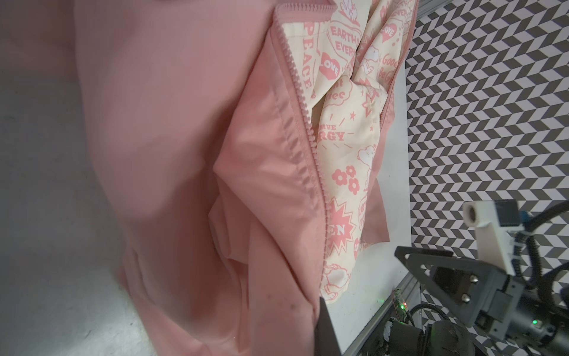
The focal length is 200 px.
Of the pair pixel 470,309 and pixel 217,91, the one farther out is pixel 470,309.
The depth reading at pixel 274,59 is 9 centimeters.
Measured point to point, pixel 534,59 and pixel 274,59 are 68 centimeters apart.
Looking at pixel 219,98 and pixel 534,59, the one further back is pixel 534,59.
